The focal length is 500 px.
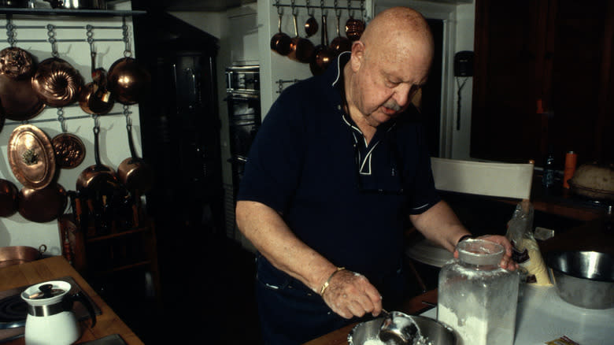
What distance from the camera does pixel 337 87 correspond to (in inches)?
55.2

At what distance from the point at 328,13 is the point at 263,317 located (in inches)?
107

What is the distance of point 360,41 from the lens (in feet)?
4.20

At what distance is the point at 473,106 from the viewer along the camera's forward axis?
4266mm

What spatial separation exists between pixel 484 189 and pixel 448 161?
0.80 feet

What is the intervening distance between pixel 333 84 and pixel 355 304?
650 millimetres

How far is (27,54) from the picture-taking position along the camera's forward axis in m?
2.83

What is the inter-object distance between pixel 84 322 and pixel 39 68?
1903mm

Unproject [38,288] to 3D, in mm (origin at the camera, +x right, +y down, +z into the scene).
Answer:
(-741, 321, 1385)

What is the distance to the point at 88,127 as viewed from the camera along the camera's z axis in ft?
10.3

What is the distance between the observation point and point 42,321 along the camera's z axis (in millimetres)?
1319

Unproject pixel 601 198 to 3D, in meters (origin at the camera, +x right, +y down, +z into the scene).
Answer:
(1.53, 0.13, 2.59)

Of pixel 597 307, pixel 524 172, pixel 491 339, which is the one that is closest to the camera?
pixel 491 339

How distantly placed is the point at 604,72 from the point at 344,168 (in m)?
2.89

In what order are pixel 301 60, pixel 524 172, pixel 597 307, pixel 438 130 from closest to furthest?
pixel 597 307, pixel 524 172, pixel 301 60, pixel 438 130

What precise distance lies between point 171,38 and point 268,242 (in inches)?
153

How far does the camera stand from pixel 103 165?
3197 mm

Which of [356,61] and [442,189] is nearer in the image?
[356,61]

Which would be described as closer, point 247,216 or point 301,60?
point 247,216

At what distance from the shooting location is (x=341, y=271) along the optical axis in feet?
3.51

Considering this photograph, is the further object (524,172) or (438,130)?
(438,130)

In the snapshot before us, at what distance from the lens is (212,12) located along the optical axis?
4785mm

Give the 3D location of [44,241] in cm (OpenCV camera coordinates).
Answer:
(-163, 43, 311)
